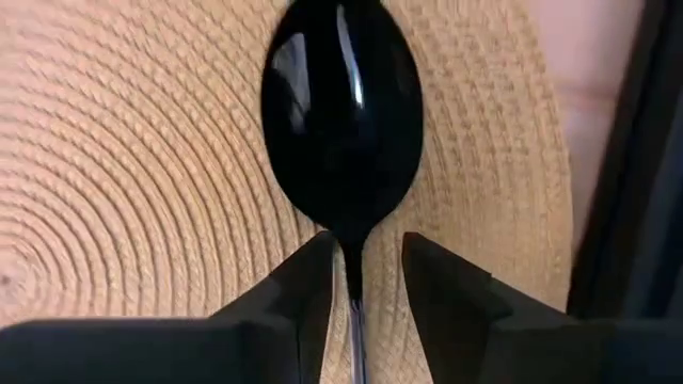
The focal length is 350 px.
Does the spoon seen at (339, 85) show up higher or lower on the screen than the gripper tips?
Higher.
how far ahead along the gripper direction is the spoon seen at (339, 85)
About 0.4 inches.
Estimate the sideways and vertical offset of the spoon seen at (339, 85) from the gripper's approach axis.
0.4 inches left and 1.9 inches up.
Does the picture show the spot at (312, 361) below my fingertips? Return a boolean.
True.
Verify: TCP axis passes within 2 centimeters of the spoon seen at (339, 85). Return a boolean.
false
